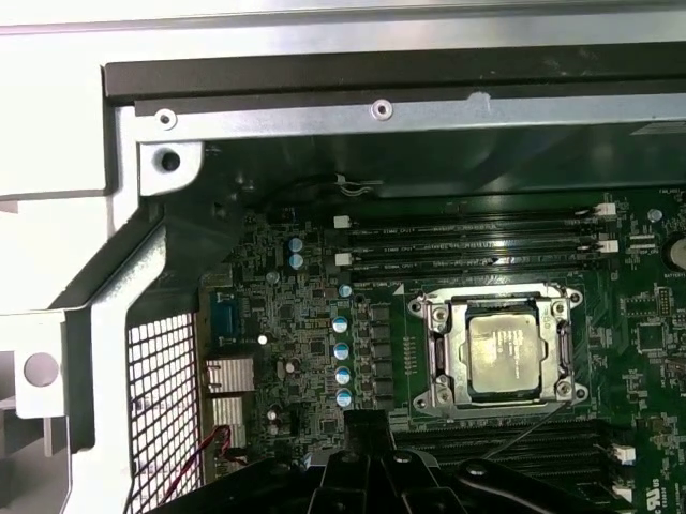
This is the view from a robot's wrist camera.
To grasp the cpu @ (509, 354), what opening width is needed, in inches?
Somewhere near 1.7 inches.
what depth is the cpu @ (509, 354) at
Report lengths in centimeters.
Around 23.9 centimeters.
